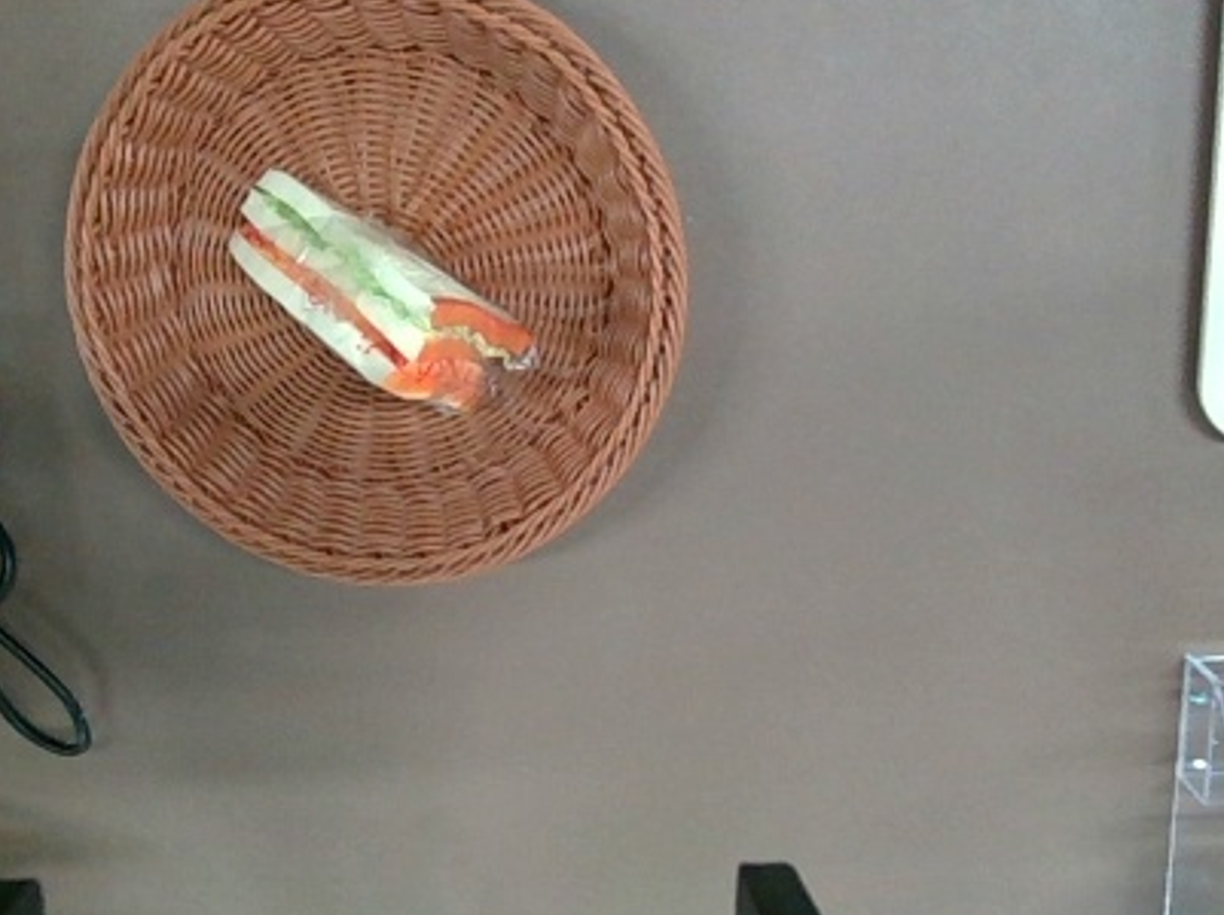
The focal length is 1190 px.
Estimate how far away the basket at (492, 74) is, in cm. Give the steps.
True size ≈ 29.1 cm
Edge pixels: (79, 351), (668, 190)
Apparent size = √((668 − 79)² + (351 − 190)²) = 611 px
Distance from the camera = focal length × true size / apparent size = 1190 × 29.1 / 611 = 56.7 cm
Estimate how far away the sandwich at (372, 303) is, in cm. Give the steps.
True size ≈ 5.3 cm
Edge pixels: (337, 353), (409, 251)
Apparent size = √((409 − 337)² + (353 − 251)²) = 125 px
Distance from the camera = focal length × true size / apparent size = 1190 × 5.3 / 125 = 50.5 cm
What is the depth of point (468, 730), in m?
0.68
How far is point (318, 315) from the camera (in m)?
0.51
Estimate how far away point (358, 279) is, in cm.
50.1
